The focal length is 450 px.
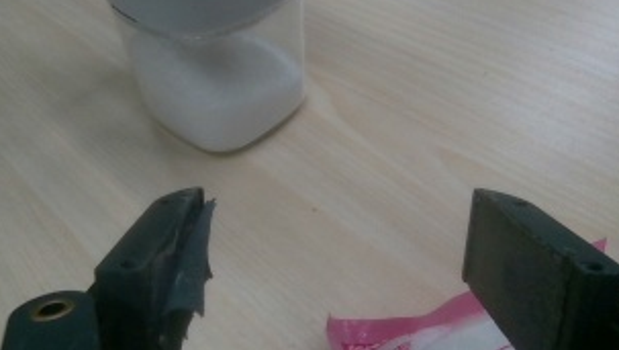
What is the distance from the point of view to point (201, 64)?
179 mm

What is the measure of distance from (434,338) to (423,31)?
21.1 cm

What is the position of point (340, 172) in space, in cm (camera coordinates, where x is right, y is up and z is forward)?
(1.4, 0.1, 20.9)

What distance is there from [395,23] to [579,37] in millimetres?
113

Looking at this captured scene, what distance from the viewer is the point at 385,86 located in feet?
0.82

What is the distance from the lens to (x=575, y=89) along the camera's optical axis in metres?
0.25

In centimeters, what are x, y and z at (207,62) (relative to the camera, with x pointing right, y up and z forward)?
(-4.1, 4.5, 17.9)

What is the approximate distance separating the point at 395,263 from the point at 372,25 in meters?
0.17

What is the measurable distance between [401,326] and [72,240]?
0.457ft

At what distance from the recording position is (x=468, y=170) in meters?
0.21

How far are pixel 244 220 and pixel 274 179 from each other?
0.03 m

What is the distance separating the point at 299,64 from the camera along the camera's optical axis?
8.63 inches

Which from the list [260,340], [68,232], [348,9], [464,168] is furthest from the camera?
[348,9]

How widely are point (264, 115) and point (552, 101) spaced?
155 millimetres

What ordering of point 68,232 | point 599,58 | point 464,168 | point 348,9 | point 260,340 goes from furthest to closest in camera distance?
point 348,9 → point 599,58 → point 464,168 → point 68,232 → point 260,340

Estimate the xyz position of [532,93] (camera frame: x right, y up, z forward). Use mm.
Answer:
(121, 45, 247)

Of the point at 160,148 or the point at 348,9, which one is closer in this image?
the point at 160,148

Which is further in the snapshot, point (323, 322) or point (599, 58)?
point (599, 58)

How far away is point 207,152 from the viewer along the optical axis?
0.715 feet

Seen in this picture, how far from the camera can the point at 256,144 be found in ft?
0.73

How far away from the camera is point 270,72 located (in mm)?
201

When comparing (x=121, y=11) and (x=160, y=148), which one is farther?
(x=160, y=148)

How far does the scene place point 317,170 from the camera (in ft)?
0.69
